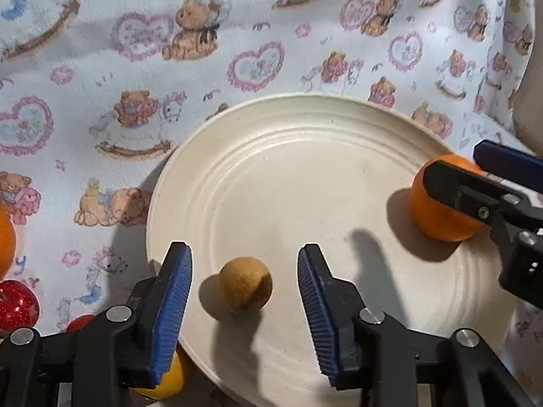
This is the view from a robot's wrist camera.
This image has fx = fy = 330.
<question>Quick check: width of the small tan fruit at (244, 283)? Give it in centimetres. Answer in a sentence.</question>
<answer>The estimated width of the small tan fruit at (244, 283) is 2.2cm.</answer>
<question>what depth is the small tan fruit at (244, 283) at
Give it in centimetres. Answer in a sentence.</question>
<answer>The depth of the small tan fruit at (244, 283) is 12.8cm.</answer>
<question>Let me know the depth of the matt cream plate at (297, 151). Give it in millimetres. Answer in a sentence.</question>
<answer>The matt cream plate at (297, 151) sits 201mm from the camera.</answer>
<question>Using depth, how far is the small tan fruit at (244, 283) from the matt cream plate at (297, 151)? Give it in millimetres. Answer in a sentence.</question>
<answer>The actual distance between the small tan fruit at (244, 283) and the matt cream plate at (297, 151) is close to 98mm.</answer>
